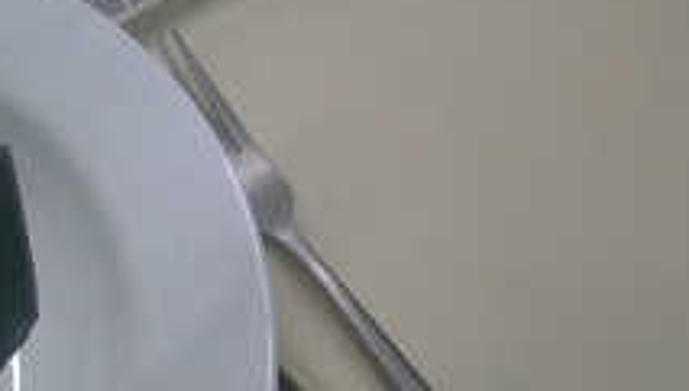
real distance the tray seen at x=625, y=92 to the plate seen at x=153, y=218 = 18 cm.
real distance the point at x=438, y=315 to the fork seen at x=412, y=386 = 2 cm.
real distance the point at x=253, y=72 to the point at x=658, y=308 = 15 cm.
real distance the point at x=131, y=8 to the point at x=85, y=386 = 11 cm.
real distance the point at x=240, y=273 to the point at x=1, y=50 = 8 cm.
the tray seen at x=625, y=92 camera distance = 25 cm.
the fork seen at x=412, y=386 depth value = 19 cm.
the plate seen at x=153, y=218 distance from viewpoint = 17 cm.
